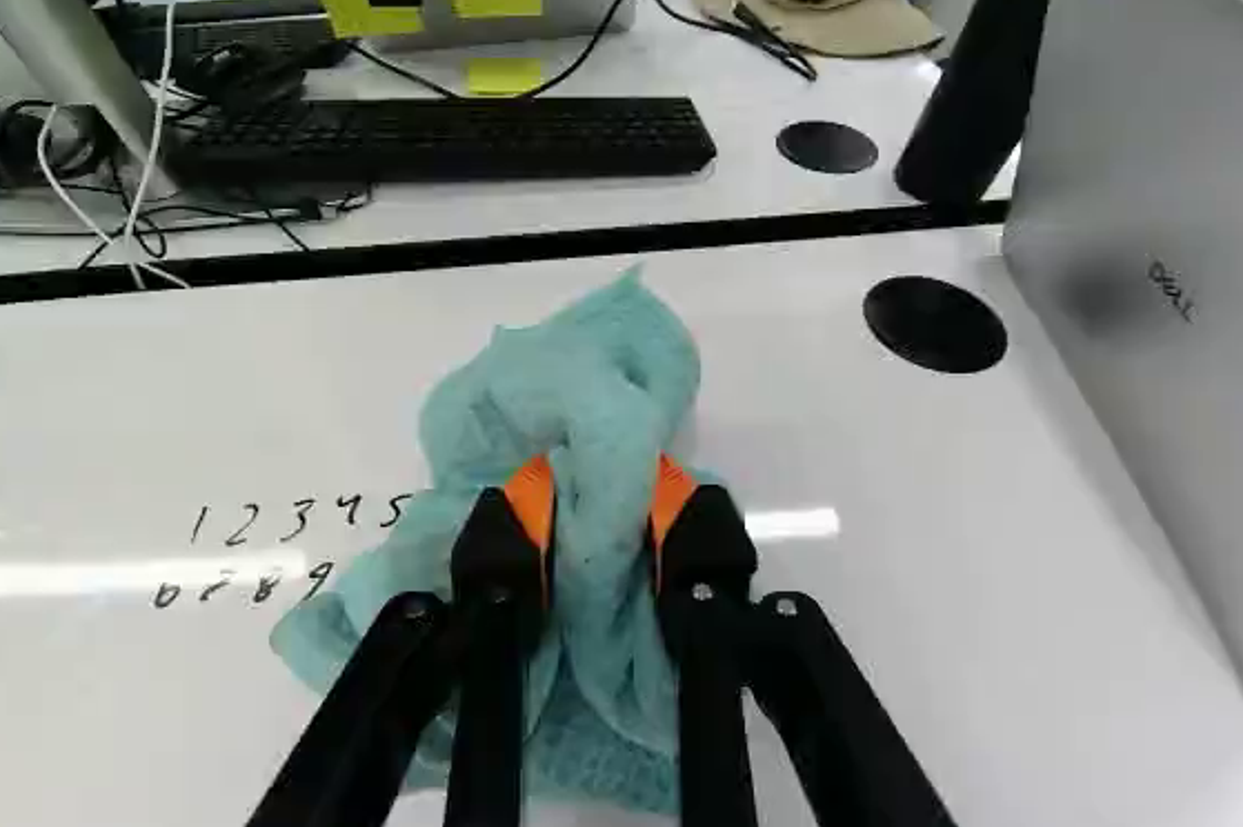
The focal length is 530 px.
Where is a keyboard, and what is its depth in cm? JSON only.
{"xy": [543, 136], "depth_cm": 44.0}
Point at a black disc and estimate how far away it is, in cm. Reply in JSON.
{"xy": [928, 321], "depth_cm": 35.4}
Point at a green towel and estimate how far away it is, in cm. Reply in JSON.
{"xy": [588, 387], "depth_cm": 15.1}
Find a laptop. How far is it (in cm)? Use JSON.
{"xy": [1146, 227], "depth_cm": 23.3}
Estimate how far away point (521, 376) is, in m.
0.163
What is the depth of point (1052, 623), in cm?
23.5
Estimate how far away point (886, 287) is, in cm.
37.4
